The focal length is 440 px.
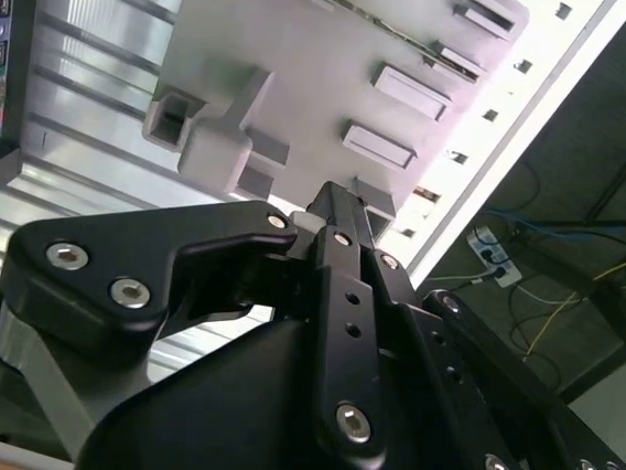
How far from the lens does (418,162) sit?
349mm

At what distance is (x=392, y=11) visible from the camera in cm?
29.1

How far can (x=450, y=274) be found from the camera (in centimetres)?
143.5

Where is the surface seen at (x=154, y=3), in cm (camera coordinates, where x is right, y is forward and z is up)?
(-11.1, 30.0, 16.1)

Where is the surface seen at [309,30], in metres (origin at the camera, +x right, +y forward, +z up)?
(-0.003, 0.299, 0.141)

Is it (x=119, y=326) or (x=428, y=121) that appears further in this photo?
(x=428, y=121)

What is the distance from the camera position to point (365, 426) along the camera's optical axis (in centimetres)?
6.7

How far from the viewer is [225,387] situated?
6.9cm

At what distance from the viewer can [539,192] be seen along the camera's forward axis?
49.61 inches

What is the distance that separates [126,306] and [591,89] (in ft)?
4.348

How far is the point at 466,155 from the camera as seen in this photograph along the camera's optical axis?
35.2 cm

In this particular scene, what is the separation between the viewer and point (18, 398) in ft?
0.271

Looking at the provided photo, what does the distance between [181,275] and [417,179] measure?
29.2 centimetres

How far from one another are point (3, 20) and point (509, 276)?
4.665 feet

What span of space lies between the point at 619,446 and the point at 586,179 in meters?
0.978

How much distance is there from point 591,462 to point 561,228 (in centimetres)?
131.6

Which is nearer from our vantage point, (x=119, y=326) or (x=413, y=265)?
(x=119, y=326)

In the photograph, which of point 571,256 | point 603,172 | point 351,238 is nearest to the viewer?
point 351,238

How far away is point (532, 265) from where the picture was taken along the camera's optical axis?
1.365 meters

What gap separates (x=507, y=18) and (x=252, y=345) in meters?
0.280

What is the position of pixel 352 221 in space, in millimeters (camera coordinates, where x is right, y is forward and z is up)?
(13, 145, 5)

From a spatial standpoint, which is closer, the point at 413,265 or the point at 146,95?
the point at 146,95

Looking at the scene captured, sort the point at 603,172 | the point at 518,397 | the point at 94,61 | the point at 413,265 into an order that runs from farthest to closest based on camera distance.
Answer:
the point at 603,172, the point at 413,265, the point at 94,61, the point at 518,397
